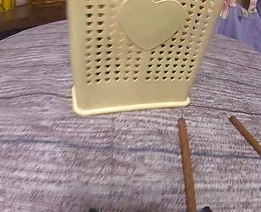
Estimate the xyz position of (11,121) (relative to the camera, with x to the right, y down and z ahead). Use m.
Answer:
(-0.126, 0.009, 0.197)

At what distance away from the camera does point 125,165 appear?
16.4cm

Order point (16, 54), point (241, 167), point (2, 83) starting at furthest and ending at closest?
point (16, 54) → point (2, 83) → point (241, 167)

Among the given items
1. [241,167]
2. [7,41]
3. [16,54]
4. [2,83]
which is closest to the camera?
[241,167]

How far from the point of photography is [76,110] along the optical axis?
0.211 meters

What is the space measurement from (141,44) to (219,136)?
12.2cm

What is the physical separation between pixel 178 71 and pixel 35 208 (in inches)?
7.06

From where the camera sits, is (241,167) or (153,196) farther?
(241,167)

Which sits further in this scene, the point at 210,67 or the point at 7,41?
the point at 7,41

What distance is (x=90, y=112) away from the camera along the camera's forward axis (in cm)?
21.0

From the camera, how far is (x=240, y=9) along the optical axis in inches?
26.24

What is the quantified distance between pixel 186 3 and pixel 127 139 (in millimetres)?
133

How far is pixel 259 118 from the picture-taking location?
240 millimetres

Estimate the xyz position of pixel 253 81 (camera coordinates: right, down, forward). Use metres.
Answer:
(0.217, -0.056, 0.329)

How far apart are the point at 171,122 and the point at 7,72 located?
0.252m

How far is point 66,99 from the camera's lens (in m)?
0.230

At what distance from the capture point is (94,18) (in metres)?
0.153

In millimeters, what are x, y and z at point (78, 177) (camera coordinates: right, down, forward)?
(-41, 54, 151)

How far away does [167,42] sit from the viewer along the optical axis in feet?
0.600

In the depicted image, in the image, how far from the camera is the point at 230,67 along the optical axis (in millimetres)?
359

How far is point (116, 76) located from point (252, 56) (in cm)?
39.6

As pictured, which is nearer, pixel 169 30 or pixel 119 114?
pixel 169 30

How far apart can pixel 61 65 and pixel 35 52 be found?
91mm
